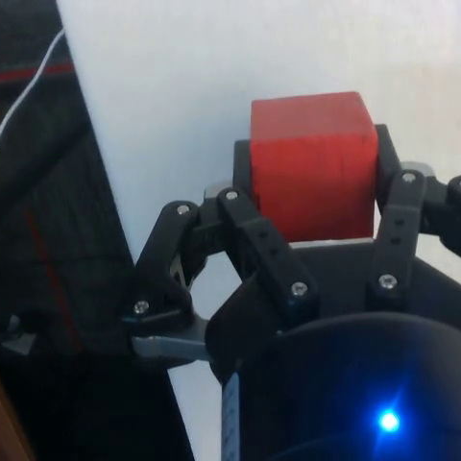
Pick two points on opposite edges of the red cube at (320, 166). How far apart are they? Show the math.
Physical size ≈ 4.1 cm
Edge pixels: (251, 169), (377, 165)
Size in pixels = √((377 − 251)² + (169 − 165)²) = 126 px
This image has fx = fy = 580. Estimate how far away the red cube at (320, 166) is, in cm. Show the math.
Distance from the camera = focal length × physical size / size in pixels = 580 × 4.1 / 126 = 18.9 cm
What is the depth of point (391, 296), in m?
0.13
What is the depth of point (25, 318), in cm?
157.7
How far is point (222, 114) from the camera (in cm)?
37.3
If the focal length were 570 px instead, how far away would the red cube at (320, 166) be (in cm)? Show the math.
Distance from the camera = focal length × physical size / size in pixels = 570 × 4.1 / 126 = 18.5 cm
